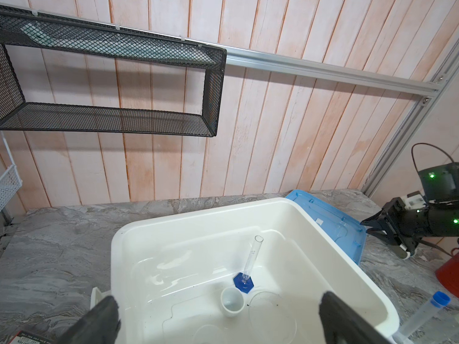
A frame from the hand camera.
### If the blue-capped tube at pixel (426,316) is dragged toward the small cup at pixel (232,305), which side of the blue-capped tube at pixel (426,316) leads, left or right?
left

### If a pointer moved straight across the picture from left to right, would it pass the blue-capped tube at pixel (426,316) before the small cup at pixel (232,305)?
no

